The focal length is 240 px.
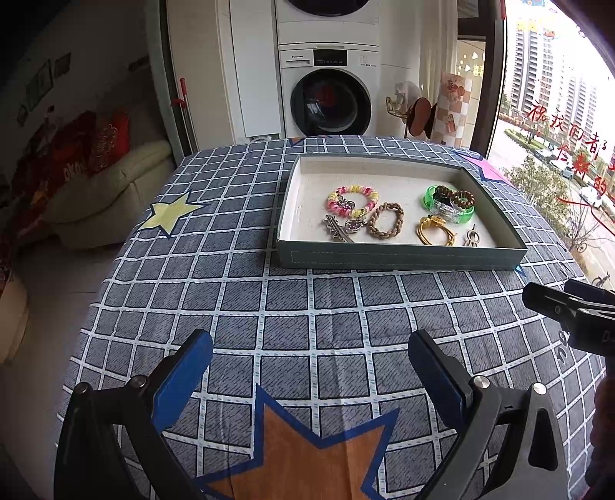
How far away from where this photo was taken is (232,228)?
0.281 metres

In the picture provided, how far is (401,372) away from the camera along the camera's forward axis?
0.157m

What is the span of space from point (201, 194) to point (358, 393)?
355mm

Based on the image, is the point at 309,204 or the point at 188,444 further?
the point at 309,204

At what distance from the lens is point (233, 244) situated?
0.260 metres

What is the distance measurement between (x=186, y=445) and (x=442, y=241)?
32.0 centimetres

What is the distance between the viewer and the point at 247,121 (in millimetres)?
1277

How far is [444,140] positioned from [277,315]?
1193 mm

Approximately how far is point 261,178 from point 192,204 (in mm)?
119

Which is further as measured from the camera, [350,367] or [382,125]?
[382,125]

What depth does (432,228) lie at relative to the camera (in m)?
0.260

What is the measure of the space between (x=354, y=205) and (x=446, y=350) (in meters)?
0.195

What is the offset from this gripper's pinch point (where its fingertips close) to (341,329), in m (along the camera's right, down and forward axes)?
(0.025, 0.019, 0.054)

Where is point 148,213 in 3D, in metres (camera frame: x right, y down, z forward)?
(-0.268, -0.083, 0.322)

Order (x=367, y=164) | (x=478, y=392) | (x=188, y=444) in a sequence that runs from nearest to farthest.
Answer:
(x=478, y=392)
(x=188, y=444)
(x=367, y=164)

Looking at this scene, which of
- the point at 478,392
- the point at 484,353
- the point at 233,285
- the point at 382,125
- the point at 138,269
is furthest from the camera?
the point at 382,125

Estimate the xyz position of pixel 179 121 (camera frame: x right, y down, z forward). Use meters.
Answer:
(-0.673, -0.729, 0.929)

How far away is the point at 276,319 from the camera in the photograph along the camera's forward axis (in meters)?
0.195

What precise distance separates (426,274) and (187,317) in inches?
9.30

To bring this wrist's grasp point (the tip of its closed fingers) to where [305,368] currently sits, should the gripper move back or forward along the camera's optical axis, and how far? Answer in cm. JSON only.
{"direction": "forward", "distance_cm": 3.4}

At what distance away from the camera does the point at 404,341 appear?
0.572 ft

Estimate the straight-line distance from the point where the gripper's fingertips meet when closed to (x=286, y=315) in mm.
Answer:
71

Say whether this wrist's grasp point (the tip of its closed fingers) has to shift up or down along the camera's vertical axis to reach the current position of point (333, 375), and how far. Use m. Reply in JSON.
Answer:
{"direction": "down", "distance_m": 0.047}

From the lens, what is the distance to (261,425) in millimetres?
135

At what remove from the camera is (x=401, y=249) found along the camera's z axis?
202 mm

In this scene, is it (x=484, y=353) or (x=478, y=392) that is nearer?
(x=478, y=392)

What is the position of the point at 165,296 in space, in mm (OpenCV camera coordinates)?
(-151, 35, 213)
